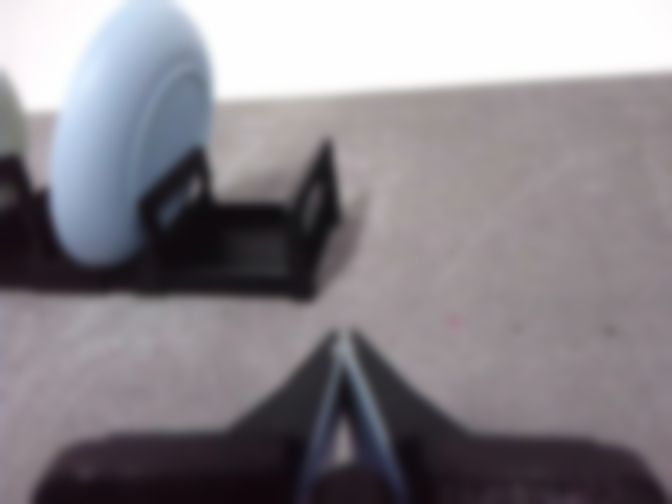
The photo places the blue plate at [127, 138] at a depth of 284 mm.
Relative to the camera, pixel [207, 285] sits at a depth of 350 mm.
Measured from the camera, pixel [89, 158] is 271 mm away.
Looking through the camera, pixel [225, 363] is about 294 mm away.
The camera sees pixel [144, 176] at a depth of 322 mm.
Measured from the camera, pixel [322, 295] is 341 mm away.
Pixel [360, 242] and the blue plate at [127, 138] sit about 189 mm from each other.
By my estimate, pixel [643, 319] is 287 mm from the camera.
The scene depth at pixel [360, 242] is 393 mm.
